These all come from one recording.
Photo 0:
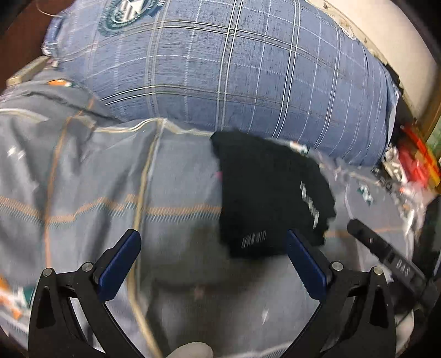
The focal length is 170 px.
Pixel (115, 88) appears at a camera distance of 0.291 m.
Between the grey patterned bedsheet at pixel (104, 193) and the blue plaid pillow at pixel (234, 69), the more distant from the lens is the blue plaid pillow.
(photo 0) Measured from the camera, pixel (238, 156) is 0.232 m away.
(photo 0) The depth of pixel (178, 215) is 0.215 m.
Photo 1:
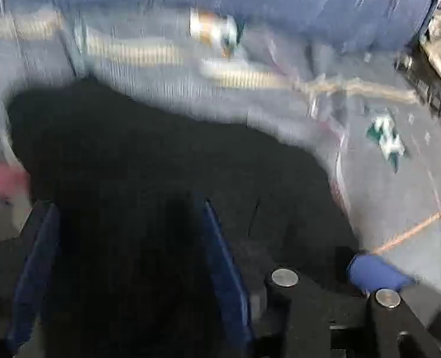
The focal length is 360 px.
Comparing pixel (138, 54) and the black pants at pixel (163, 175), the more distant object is pixel (138, 54).
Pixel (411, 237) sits 0.383 m from the camera.
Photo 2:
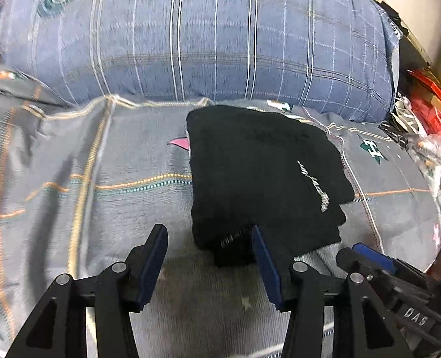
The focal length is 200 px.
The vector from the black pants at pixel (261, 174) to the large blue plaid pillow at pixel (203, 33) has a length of 0.319 m.
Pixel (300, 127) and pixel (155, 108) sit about 0.251 m from each other.
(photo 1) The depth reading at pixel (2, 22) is 0.227 m.
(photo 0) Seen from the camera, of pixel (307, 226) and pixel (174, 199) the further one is pixel (174, 199).
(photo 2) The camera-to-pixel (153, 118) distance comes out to 0.314 m.
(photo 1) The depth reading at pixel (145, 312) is 0.129 m.
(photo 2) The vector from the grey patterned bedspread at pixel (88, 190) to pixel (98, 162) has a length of 0.054 m.
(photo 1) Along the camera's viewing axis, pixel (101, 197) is 0.143 m out.
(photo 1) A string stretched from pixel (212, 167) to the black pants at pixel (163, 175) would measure 0.027 m.
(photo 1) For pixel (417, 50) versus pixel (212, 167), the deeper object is pixel (417, 50).
